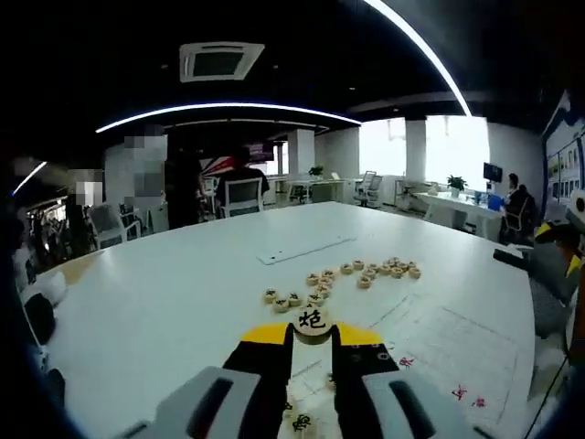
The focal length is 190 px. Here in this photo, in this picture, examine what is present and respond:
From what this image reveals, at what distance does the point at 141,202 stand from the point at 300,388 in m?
4.144

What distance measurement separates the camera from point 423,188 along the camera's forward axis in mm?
3948

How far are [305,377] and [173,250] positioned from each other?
1.933 feet

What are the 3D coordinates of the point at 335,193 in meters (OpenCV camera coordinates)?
(0.733, -0.992, 4.529)

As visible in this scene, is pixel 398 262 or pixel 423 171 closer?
pixel 398 262

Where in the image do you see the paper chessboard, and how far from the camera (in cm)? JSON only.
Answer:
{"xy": [439, 339], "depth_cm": 19.3}

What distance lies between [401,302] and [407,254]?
0.214 m

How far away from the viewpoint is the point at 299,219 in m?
0.862

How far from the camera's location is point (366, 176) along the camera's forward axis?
13.995 ft

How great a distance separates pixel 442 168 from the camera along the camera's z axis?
139.52 inches

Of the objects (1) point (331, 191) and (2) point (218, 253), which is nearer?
(2) point (218, 253)

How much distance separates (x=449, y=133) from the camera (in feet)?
10.285

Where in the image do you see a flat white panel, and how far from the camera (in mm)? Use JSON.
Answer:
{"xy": [302, 249], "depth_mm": 534}

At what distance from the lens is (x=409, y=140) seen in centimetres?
405.3

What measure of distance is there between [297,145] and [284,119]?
1184mm

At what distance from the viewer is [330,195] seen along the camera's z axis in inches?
179.25

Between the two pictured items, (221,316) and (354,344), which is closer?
(354,344)

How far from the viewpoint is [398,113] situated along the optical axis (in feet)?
13.107

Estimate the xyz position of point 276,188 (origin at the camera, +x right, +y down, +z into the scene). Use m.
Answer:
(-0.814, -1.289, 5.279)
